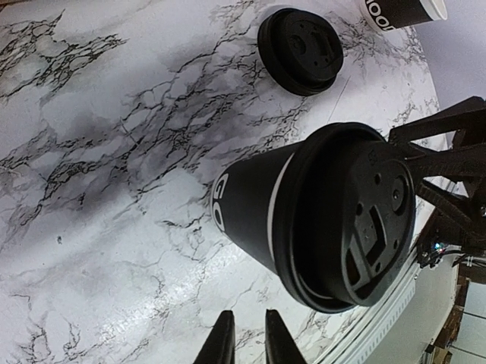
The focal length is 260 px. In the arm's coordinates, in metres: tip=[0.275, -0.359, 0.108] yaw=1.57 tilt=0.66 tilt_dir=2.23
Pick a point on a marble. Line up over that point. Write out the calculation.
Marble: pixel (132, 98)
Going straight down, the gripper lands at: (179, 256)
Offset right in the picture ≈ -0.032 m
Offset up in the picture ≈ 0.112 m
Picture right, in the arm's axes = (cos(yaw), sin(yaw)) = (cos(1.57), sin(1.57)) = (0.001, 1.000)
Picture up, in the arm's axes = (-sin(yaw), cos(yaw)) = (-1.000, 0.001)
Move = offset right × picture right + offset up × picture up = -0.032 × (0.001, 1.000) + 0.112 × (-1.000, 0.001) = (-0.112, -0.032) m
New position = tip + move = (0.275, -0.359) + (-0.112, -0.032) = (0.163, -0.391) m
Distance to move = √((-0.112)² + (-0.032)²) = 0.116 m
Lined up already (within 0.02 m)? 0.116 ≥ 0.02, so no
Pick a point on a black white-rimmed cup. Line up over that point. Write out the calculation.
Black white-rimmed cup: pixel (385, 15)
Going straight down, the gripper lands at: (179, 256)
Offset right in the picture ≈ 0.258 m
Offset up in the picture ≈ 0.278 m
Picture right, in the arm's axes = (cos(yaw), sin(yaw)) = (cos(1.57), sin(1.57)) = (0.001, 1.000)
Picture up, in the arm's axes = (-sin(yaw), cos(yaw)) = (-1.000, 0.001)
Move = offset right × picture right + offset up × picture up = 0.258 × (0.001, 1.000) + 0.278 × (-1.000, 0.001) = (-0.278, 0.258) m
New position = tip + move = (0.275, -0.359) + (-0.278, 0.258) = (-0.003, -0.101) m
Distance to move = √((-0.278)² + 0.258²) = 0.379 m
Lined up already (within 0.02 m)? 0.379 ≥ 0.02, so no
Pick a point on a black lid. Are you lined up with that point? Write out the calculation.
Black lid: pixel (299, 45)
Going straight down, the gripper lands at: (179, 256)
Offset right in the picture ≈ 0.100 m
Offset up in the picture ≈ 0.173 m
Picture right, in the arm's axes = (cos(yaw), sin(yaw)) = (cos(1.57), sin(1.57)) = (0.001, 1.000)
Picture up, in the arm's axes = (-sin(yaw), cos(yaw)) = (-1.000, 0.001)
Move = offset right × picture right + offset up × picture up = 0.100 × (0.001, 1.000) + 0.173 × (-1.000, 0.001) = (-0.173, 0.100) m
New position = tip + move = (0.275, -0.359) + (-0.173, 0.100) = (0.102, -0.259) m
Distance to move = √((-0.173)² + 0.100²) = 0.200 m
Lined up (within 0.02 m)? 0.200 ≥ 0.02, so no
